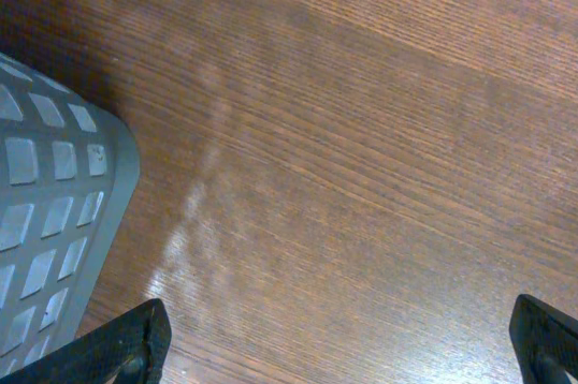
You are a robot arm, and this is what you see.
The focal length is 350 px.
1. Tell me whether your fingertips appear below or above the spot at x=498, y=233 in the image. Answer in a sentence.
The fingertips appear below the spot at x=498, y=233 in the image.
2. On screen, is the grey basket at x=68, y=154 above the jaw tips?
Yes.
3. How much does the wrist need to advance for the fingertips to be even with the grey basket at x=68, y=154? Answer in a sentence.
Along the gripper's pointing direction, the grey basket lies ahead of the fingertips by 9.7cm.
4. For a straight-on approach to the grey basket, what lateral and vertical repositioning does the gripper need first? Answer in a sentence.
Aiming the tool tip at the grey basket without moving forward requires 14.0cm left and 1.2cm up.
